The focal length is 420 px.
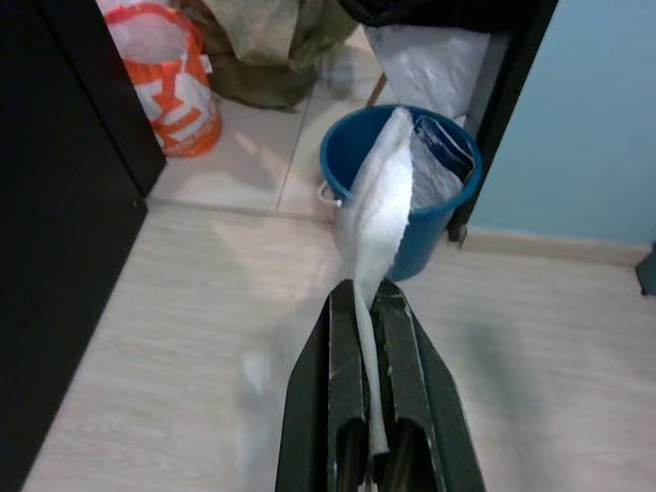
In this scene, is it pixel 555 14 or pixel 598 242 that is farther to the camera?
pixel 598 242

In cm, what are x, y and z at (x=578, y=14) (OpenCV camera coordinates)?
(34.5, -32.0, 57.3)

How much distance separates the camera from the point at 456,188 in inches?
32.34

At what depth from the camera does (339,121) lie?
2.782 ft

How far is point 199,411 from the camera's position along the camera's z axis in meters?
0.805

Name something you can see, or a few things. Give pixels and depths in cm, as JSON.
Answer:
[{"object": "bucket", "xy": [419, 240], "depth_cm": 79.2}]

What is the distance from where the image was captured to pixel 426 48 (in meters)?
0.918

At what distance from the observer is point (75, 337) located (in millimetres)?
843

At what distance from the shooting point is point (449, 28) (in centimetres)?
85.3

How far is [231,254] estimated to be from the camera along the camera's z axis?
3.316 ft

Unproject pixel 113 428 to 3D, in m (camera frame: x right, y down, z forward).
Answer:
(-0.402, 0.342, 0.787)

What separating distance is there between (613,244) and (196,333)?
0.941m

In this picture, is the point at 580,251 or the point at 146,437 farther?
the point at 580,251

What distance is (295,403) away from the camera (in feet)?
0.232

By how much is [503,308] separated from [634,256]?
13.21 inches

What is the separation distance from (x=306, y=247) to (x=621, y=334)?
2.329 ft

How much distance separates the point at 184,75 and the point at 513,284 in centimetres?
91.2

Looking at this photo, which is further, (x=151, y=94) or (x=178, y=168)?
(x=178, y=168)
